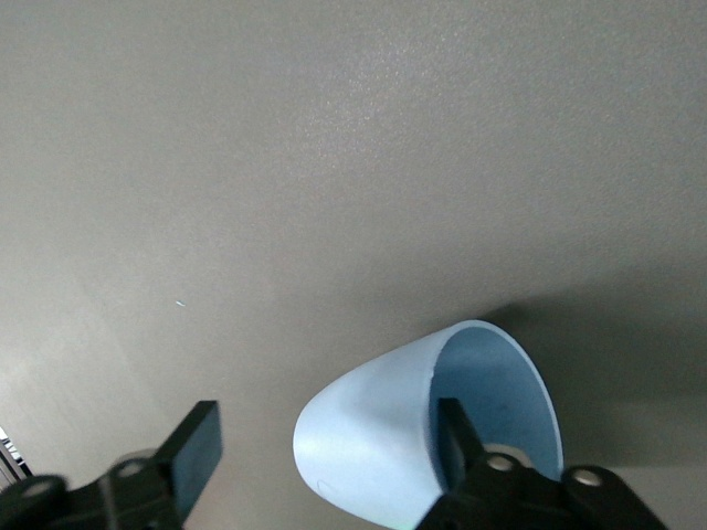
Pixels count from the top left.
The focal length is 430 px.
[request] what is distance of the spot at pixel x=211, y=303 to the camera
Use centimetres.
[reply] 29.8 cm
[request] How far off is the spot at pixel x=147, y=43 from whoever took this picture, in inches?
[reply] 9.3 in
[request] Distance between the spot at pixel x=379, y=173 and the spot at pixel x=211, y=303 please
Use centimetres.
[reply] 16.9 cm
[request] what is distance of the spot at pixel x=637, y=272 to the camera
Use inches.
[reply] 5.8 in
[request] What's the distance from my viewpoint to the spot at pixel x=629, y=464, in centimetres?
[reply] 17.6 cm
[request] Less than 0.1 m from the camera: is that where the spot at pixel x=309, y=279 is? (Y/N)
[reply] N
